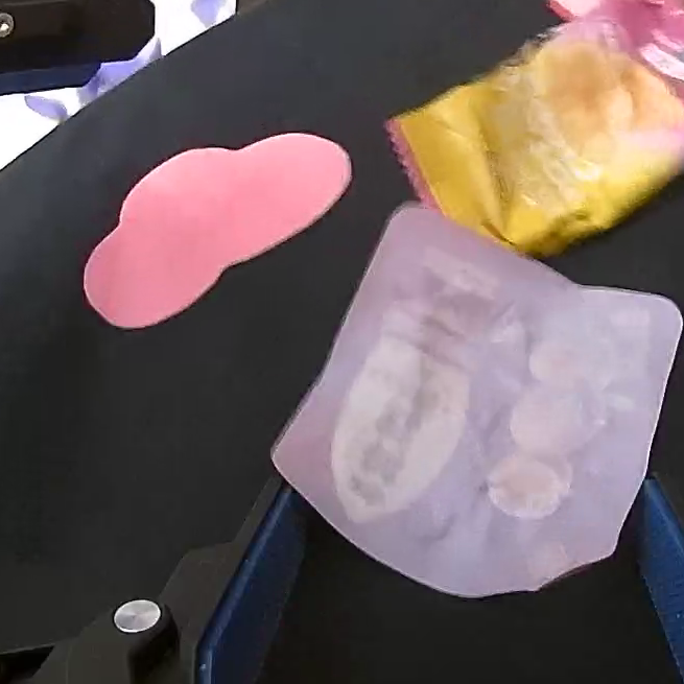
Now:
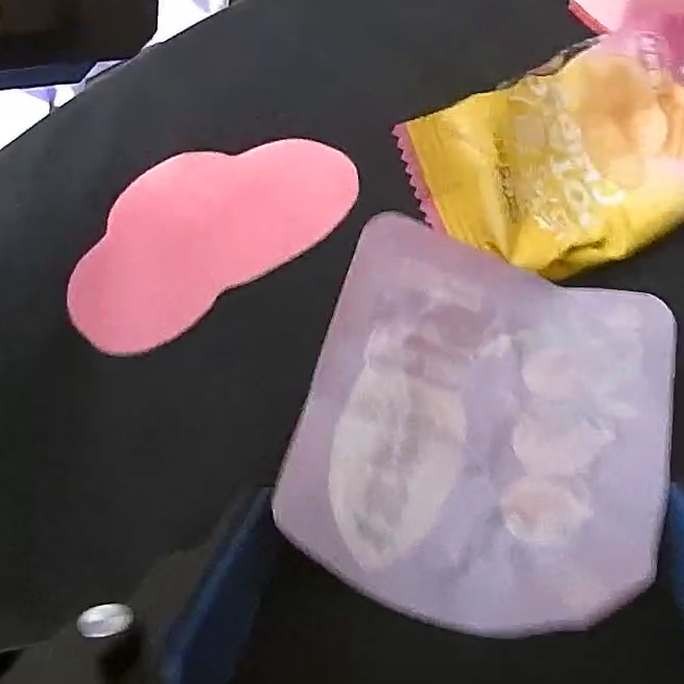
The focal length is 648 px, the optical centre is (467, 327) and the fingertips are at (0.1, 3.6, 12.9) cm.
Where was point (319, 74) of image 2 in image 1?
[318, 79]
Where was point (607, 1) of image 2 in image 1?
out of view
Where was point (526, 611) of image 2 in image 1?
[494, 577]
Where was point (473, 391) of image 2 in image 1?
[480, 373]
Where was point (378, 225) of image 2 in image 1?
[401, 216]
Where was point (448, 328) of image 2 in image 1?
[463, 313]
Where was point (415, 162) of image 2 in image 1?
[409, 153]
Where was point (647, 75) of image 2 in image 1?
[609, 57]
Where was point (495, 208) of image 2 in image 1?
[487, 190]
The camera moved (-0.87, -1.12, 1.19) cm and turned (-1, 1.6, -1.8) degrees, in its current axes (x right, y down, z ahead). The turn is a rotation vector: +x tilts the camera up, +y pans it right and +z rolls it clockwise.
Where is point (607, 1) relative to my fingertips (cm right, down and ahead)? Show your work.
Match in image 1: out of view, so can't triangulate
Depth ≈ 21.6 cm
Right of the camera ≈ 5.2 cm
Down from the camera ≈ -12.2 cm
Offset = (right, down, depth) − fingertips = (5.2, -12.2, 21.6) − (0.1, 3.6, 12.9) = (5.1, -15.8, 8.7) cm
Between the fingers? no
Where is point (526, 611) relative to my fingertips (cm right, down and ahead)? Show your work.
Match in image 1: (494, 577)
Lens distortion: too large to triangulate
Depth ≈ 11.1 cm
Right of the camera ≈ 1.1 cm
Down from the camera ≈ 5.2 cm
Offset = (right, down, depth) − fingertips = (1.1, 5.2, 11.1) − (0.1, 3.6, 12.9) = (1.0, 1.6, -1.8) cm
Between the fingers? maybe
